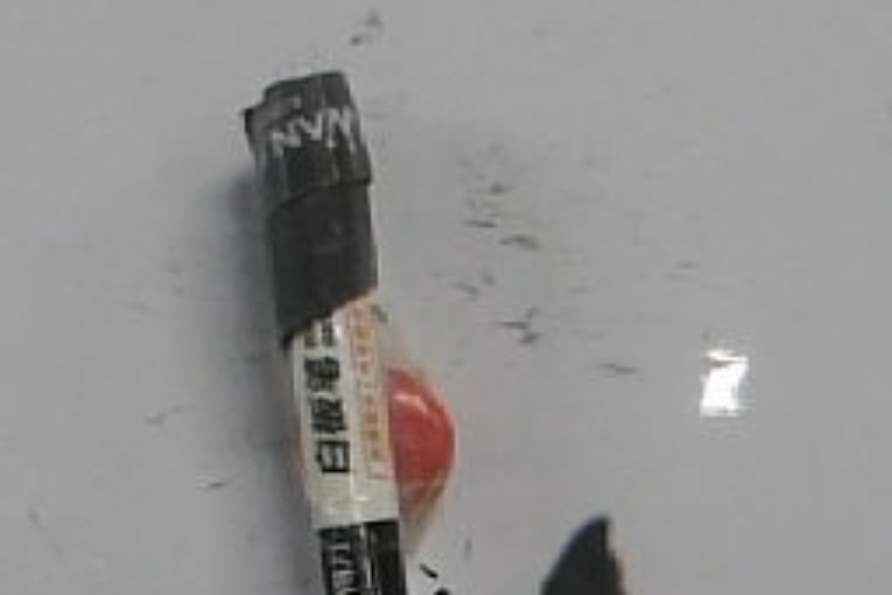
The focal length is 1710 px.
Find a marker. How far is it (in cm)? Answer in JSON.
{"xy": [302, 127], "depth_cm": 29.8}
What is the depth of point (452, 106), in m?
0.326
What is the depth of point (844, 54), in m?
0.327
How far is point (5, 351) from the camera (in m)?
0.324
